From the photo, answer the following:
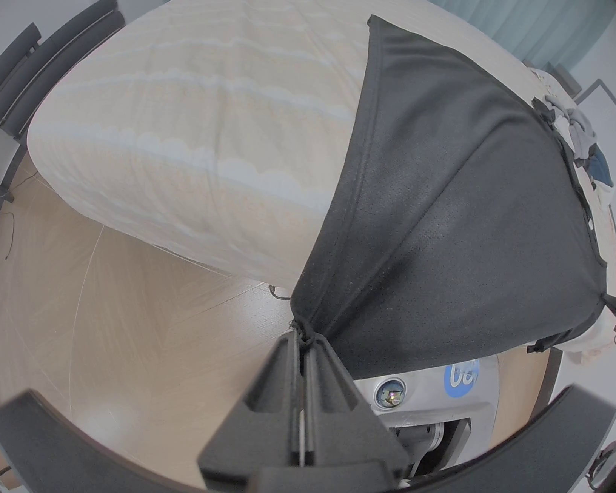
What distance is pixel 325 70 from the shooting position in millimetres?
142

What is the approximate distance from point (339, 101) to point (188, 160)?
0.125 metres

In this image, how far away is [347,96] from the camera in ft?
0.444

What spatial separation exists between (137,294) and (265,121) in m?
0.623

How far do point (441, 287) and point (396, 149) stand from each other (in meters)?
0.109

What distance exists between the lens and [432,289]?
13.3 centimetres

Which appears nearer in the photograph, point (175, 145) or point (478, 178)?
point (175, 145)

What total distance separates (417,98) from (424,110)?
0.040 feet

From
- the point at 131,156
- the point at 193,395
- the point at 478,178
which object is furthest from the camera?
the point at 193,395

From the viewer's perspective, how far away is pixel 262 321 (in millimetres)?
488

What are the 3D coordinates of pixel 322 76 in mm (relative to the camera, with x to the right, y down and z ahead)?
(14, -152, 139)

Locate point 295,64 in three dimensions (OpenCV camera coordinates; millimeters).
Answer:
(-10, -170, 140)

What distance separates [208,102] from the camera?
0.393 ft

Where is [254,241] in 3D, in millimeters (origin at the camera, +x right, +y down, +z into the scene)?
(-39, -3, 140)

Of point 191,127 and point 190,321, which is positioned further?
point 190,321

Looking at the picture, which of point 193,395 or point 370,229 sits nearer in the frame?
point 370,229

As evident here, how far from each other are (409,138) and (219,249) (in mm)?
184

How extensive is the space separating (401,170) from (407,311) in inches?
3.96

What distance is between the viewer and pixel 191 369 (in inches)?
16.90

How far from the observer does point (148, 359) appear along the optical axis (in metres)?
0.413

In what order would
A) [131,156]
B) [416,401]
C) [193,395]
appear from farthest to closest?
1. [193,395]
2. [416,401]
3. [131,156]

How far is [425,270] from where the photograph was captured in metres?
0.134

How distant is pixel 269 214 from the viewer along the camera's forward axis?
0.402 feet
